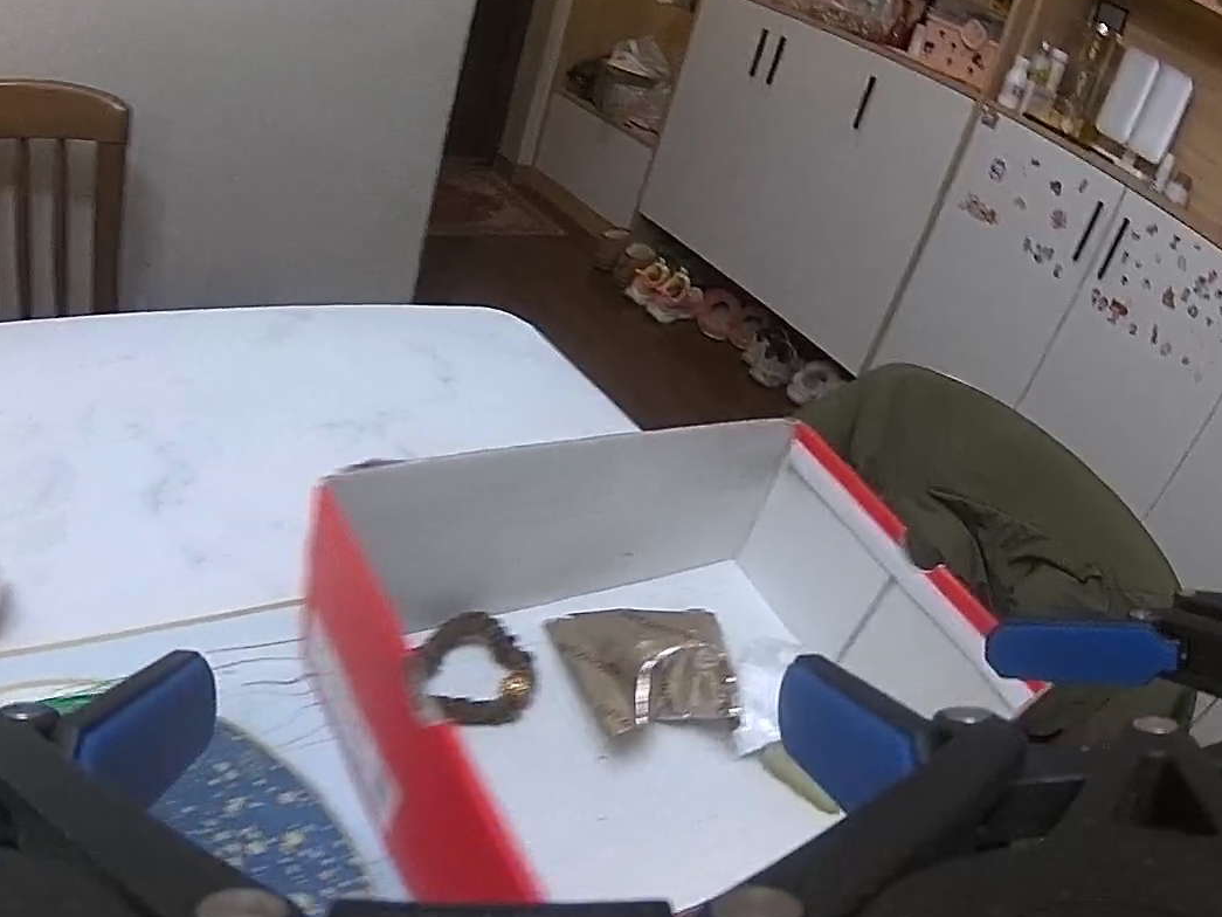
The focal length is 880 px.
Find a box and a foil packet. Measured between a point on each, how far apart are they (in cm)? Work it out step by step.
Box: at (745, 523), depth ~ 51.2 cm
Foil packet: at (641, 664), depth ~ 39.4 cm
Difference across the image ~ 9.9 cm
Depth difference = 51.2 - 39.4 = 11.8 cm
Total distance = sqrt(difference across the image**2 + depth difference**2) = sqrt(9.9**2 + 11.8**2) = 15.4 cm
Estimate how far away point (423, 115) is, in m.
1.34
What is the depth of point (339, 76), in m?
1.23
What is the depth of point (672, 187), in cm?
258.4
